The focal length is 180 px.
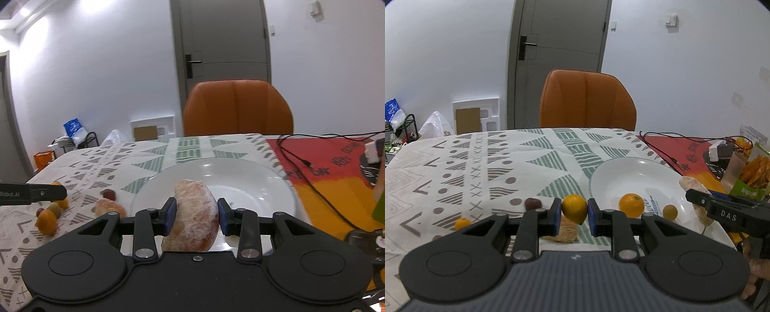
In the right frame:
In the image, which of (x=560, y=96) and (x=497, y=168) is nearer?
(x=497, y=168)

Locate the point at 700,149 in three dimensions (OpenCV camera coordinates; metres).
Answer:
(0.490, -0.042, 0.579)

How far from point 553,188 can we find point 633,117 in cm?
66.4

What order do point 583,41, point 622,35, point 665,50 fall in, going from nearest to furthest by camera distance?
point 665,50, point 622,35, point 583,41

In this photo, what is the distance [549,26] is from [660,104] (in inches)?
45.55

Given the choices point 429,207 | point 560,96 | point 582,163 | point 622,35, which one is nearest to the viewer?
point 429,207

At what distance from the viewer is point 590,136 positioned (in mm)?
491

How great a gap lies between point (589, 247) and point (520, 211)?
0.357 ft

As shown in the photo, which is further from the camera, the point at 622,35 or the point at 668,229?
the point at 622,35

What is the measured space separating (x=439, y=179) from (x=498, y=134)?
212mm

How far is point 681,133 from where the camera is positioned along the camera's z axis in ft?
2.950

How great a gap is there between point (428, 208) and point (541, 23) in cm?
162.5

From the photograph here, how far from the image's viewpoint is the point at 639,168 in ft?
1.103

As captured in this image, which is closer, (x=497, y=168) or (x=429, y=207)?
(x=429, y=207)

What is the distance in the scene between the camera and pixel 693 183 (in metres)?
0.225

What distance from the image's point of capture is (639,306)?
0.112 feet

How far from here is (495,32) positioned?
1.122 m

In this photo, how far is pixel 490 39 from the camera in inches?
44.91

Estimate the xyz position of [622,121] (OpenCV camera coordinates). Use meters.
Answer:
(0.226, -0.184, 0.826)

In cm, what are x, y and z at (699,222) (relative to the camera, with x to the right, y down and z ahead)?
(19.5, 9.8, 21.9)

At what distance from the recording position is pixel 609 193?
28.5cm

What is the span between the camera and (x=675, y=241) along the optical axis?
0.061 metres

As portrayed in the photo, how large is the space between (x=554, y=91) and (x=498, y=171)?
0.466 metres
